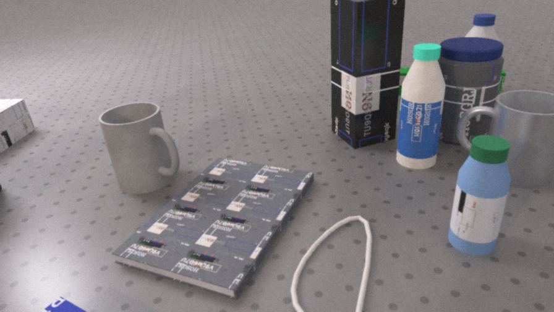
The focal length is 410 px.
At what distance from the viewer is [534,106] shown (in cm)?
49.8

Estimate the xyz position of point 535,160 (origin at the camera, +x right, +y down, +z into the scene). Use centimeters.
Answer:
(28.9, 0.5, 45.7)

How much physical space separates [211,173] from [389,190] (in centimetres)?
22.7

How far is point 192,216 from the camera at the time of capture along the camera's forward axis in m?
0.453

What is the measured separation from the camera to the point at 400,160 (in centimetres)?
54.2

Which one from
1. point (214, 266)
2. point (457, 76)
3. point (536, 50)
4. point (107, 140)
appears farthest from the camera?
point (536, 50)

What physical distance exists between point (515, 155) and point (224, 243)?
34.1 cm

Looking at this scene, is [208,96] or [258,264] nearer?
[258,264]

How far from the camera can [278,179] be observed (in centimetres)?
51.0

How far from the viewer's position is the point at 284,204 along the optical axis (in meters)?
0.461

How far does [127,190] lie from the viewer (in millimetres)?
528

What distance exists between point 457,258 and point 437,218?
2.40 inches

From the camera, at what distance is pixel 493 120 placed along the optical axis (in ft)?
1.580

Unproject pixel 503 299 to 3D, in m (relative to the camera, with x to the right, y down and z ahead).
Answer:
(0.189, 0.120, 0.340)

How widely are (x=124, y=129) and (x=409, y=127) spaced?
0.347 meters

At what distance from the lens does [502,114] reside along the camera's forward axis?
461mm

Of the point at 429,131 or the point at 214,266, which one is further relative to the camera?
the point at 429,131
